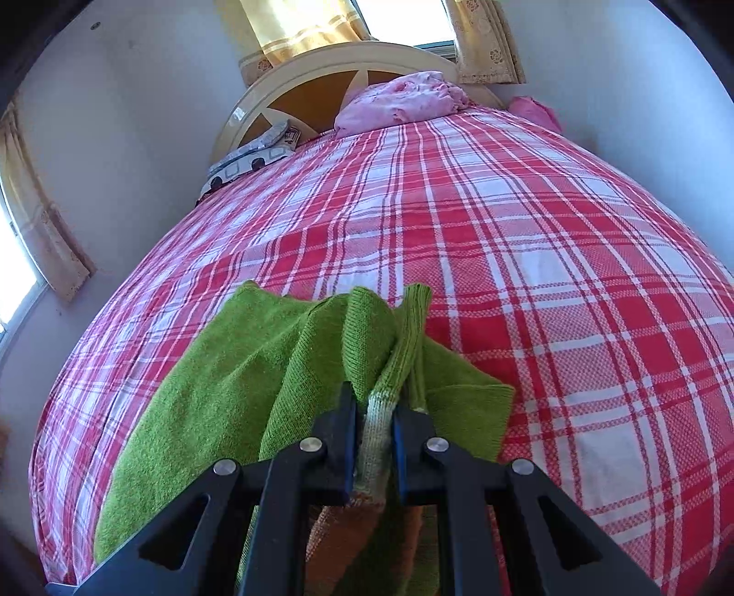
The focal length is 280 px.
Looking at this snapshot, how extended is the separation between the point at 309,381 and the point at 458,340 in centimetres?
10.6

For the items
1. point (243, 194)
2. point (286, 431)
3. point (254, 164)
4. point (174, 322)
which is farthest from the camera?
point (254, 164)

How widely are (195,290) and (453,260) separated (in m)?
0.377

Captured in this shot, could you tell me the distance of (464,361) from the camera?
0.535ft

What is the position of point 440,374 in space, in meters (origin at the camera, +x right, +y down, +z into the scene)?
(0.040, 0.033, 0.155)

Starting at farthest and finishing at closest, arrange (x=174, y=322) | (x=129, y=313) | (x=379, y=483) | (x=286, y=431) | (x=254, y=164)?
(x=254, y=164) > (x=129, y=313) > (x=174, y=322) > (x=286, y=431) > (x=379, y=483)

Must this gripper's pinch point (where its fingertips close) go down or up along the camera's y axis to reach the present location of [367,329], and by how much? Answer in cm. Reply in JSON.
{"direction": "up", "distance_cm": 3.1}

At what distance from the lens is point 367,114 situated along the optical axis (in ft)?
3.059

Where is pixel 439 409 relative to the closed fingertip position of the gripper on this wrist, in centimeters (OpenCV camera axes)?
(3.4, 1.0, 0.5)

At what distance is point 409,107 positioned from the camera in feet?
2.805

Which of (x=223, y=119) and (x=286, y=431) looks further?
(x=223, y=119)

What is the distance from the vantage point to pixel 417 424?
0.086m

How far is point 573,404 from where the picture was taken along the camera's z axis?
12.1 centimetres

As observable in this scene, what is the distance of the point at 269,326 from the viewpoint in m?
0.194

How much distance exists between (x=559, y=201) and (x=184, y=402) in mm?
404

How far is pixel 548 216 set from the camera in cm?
24.1

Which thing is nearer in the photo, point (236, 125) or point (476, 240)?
point (476, 240)

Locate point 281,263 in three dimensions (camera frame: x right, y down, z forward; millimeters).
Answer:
(-111, -67, 340)

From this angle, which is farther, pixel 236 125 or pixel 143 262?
pixel 236 125

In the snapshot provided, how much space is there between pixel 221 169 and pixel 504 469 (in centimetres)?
165.0

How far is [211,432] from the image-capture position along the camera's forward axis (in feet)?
0.431

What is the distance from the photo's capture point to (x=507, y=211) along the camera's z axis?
0.871 ft

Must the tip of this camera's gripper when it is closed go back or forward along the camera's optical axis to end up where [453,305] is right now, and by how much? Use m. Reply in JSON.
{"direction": "forward", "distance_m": 0.072}

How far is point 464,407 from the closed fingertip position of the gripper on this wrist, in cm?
4.8

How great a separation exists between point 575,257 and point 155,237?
2.186 m

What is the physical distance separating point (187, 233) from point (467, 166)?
2.743ft

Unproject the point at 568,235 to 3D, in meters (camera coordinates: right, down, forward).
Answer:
(0.188, -0.077, 0.212)
